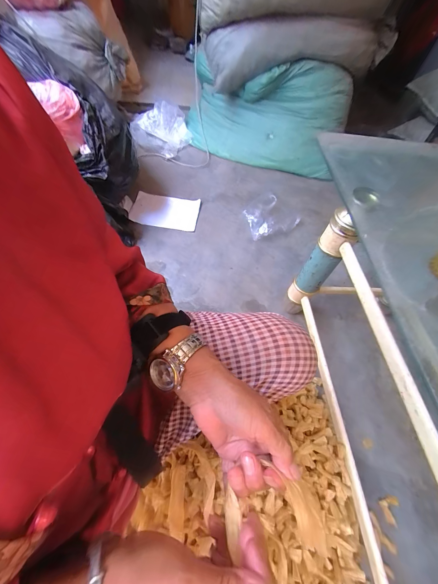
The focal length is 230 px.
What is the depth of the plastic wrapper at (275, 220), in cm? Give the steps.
Opposite edges: (251, 235), (300, 217)
True span ≈ 23.6 cm
Span in the image = √((300 − 251)² + (235 − 217)²) = 52 px
Depth = focal length × true span / span in the image = 230 × 23.6 / 52 = 104.4 cm
